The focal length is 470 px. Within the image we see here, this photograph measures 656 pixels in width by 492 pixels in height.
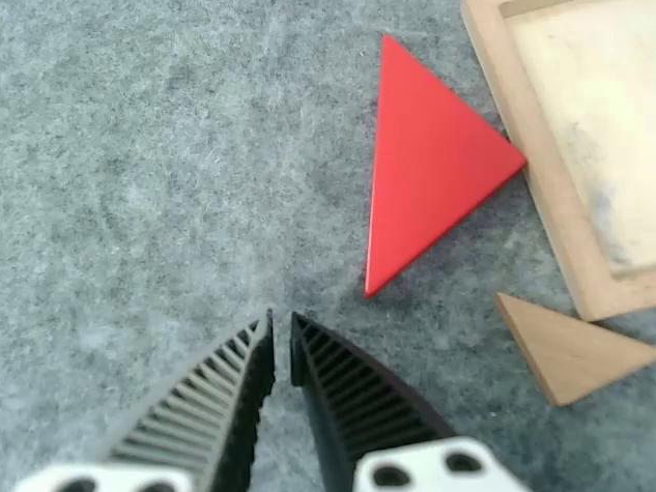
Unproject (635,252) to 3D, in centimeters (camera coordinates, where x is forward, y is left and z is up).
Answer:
(14.1, -9.3, -0.2)

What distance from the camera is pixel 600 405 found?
0.437 feet

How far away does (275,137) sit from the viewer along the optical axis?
169mm

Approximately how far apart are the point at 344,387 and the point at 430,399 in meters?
0.05

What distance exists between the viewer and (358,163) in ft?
0.53

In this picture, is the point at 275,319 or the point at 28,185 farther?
the point at 28,185

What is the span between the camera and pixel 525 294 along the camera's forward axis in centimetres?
14.4

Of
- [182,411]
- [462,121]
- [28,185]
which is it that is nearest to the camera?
[182,411]

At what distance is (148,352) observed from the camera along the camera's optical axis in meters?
0.15

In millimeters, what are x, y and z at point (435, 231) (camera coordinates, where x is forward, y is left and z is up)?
(144, -33, 4)

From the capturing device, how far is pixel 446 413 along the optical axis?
13.8 centimetres

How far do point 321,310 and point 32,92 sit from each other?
0.485 feet

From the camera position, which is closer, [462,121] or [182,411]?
[182,411]

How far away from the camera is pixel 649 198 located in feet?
0.48

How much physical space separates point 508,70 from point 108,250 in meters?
0.15

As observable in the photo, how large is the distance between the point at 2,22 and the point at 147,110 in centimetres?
8.9

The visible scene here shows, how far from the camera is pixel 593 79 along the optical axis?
158 mm

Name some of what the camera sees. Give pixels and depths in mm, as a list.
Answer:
- tan triangle (568, 351): 133 mm
- red triangle (426, 157): 151 mm
